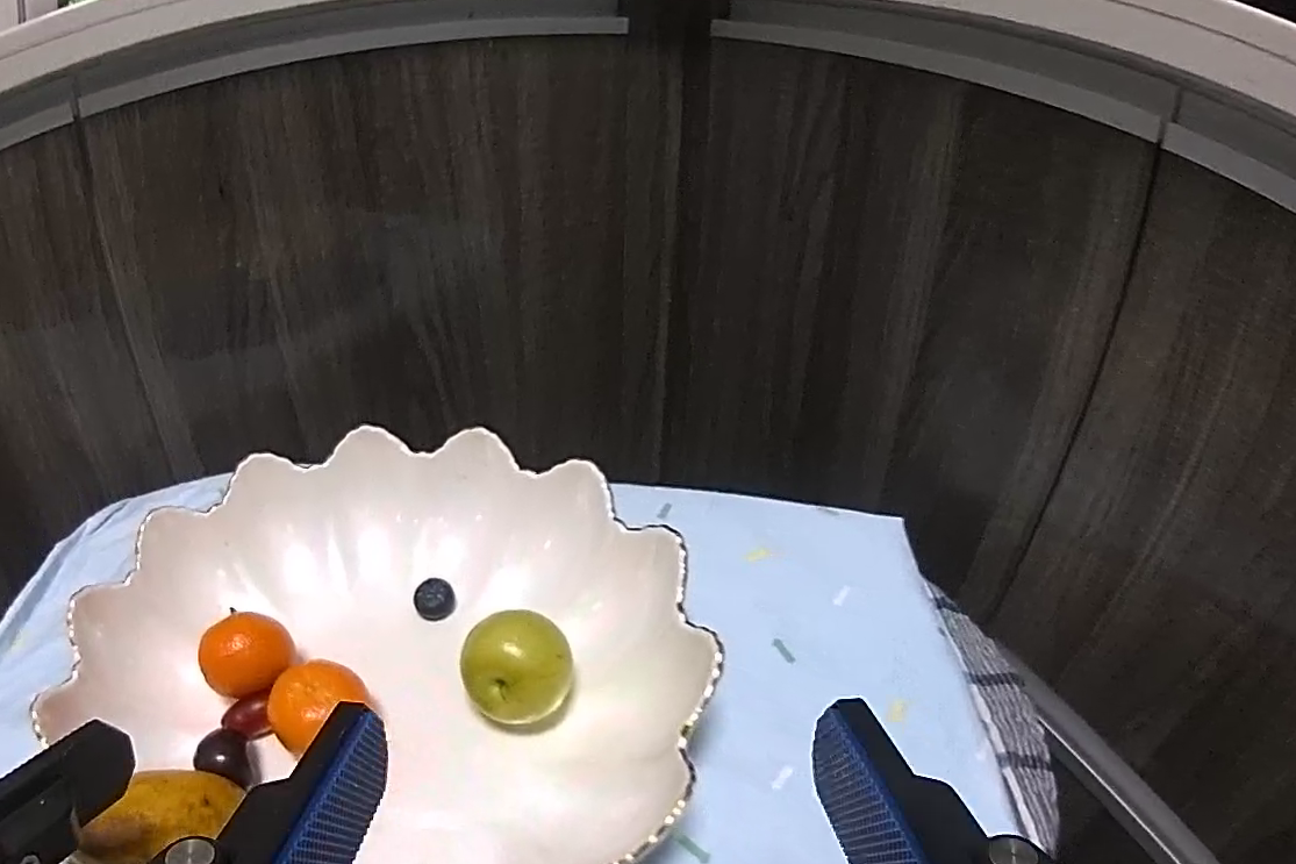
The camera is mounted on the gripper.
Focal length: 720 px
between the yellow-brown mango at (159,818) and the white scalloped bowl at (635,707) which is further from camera That would be the white scalloped bowl.
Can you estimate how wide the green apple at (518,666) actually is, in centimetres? Around 4.8 centimetres across.
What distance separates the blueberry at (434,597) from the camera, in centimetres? Maybe 34.7 centimetres.
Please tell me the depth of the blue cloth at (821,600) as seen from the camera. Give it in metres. Approximately 0.364 metres.
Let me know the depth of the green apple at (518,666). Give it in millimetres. About 280 millimetres from the camera.
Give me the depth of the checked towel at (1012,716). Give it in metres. It's about 0.303 metres away.
